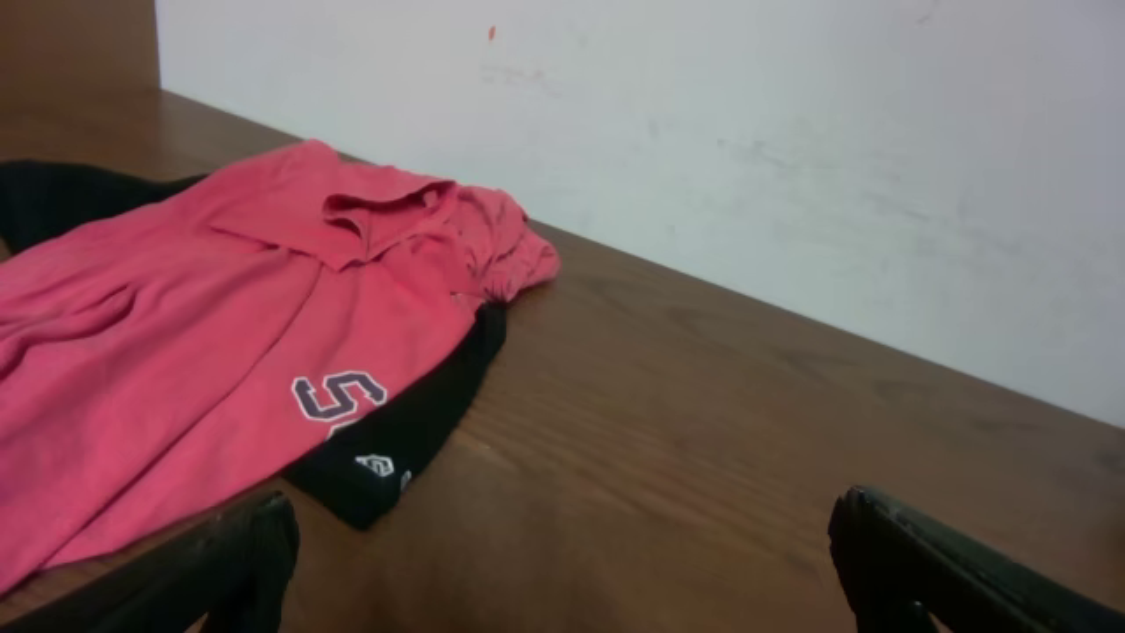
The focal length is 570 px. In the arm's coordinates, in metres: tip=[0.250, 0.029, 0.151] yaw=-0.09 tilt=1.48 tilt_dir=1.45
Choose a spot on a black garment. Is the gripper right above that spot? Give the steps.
Black garment: at (357, 468)
Going straight down, the gripper lands: below the image
Gap right in the image ≈ -0.057 m
Gap up in the image ≈ 0.135 m
Image right, in the arm's axes = (cos(yaw), sin(yaw)) = (cos(-0.09), sin(-0.09)) = (0.996, -0.090)
Image up, in the arm's axes = (-sin(yaw), cos(yaw)) = (0.090, 0.996)
Move = gap right * image right + gap up * image up = -0.057 * (0.996, -0.090) + 0.135 * (0.090, 0.996) = (-0.045, 0.140) m
Goal = tip + move = (0.250, 0.029) + (-0.045, 0.140) = (0.205, 0.169) m
Length of the move = sqrt((-0.045)^2 + 0.140^2) = 0.147 m
Lined up (within 0.02 m)? 0.147 >= 0.02, so no
